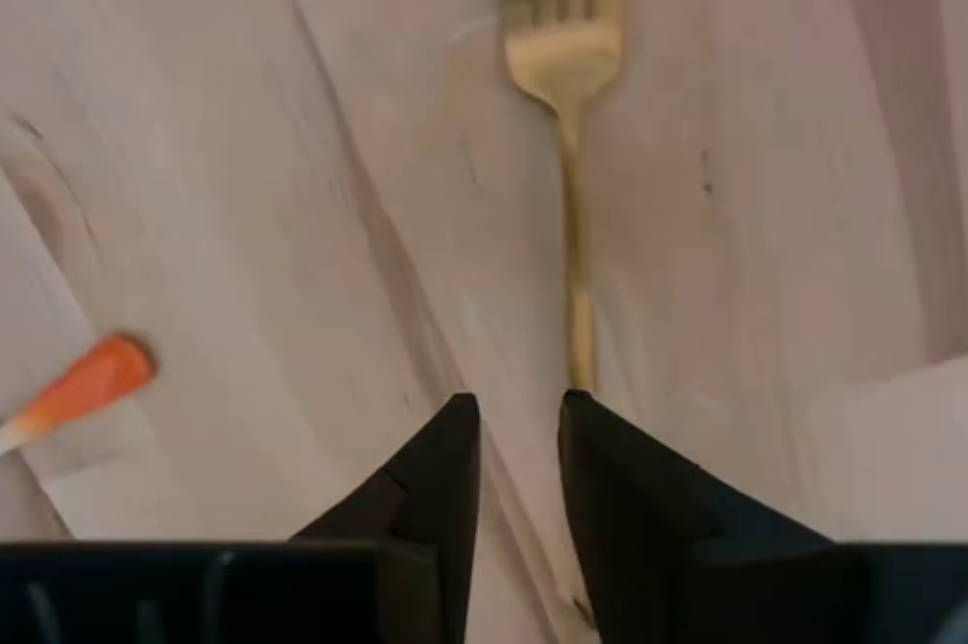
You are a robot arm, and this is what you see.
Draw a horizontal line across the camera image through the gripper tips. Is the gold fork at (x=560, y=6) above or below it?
Above.
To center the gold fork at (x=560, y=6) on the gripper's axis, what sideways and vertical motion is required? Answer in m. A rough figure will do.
Right by 0.01 meters and up by 0.07 meters.
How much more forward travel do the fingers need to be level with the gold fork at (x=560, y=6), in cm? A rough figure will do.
6 centimeters.
